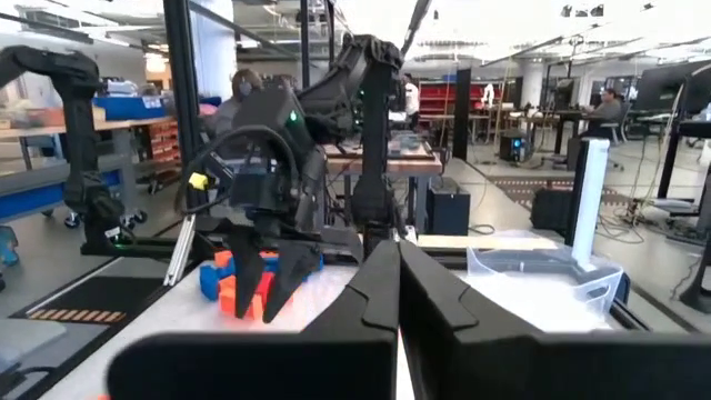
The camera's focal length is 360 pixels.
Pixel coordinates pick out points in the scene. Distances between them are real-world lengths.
I'd like to know the distance between point 526,138 and point 521,135.
Answer: Roughly 7 centimeters.
I'd like to know the distance between point 556,129 and point 683,229.
Answer: Roughly 176 centimeters.
I'd like to know the distance between point 278,66 and point 497,102.
Answer: Roughly 284 centimeters.
Does point 526,138 sit beyond the 900 centimeters mark from the camera? Reply YES or NO.
Answer: NO.
Does point 521,135 fall at a range of less than 300 centimeters from the camera? Reply YES or NO.
Answer: NO.
how far away is point 278,66 from the camera in this shot
Answer: Roughly 469 centimeters.
Is distance camera to point 116,115 smaller than 690 centimeters? Reply YES or NO.
Answer: YES.
